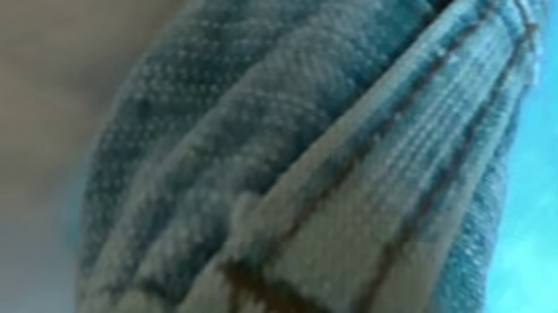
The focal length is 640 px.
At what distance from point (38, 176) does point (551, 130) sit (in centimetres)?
27.2

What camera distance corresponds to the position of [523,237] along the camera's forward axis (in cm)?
34.4

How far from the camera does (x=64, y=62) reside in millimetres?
332

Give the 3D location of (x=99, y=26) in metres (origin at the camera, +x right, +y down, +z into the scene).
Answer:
(-0.091, -0.067, 0.329)

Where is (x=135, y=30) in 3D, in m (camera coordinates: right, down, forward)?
(-0.073, -0.065, 0.330)

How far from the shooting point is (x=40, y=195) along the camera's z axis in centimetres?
34.4

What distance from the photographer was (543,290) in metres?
0.353

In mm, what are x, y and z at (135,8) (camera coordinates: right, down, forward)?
(-73, -76, 327)

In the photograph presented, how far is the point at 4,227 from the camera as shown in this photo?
0.347 meters

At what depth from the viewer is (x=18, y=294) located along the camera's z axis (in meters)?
0.353

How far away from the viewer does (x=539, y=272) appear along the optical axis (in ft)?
1.148

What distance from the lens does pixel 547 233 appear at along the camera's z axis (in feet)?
1.127

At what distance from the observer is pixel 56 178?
1.123 feet
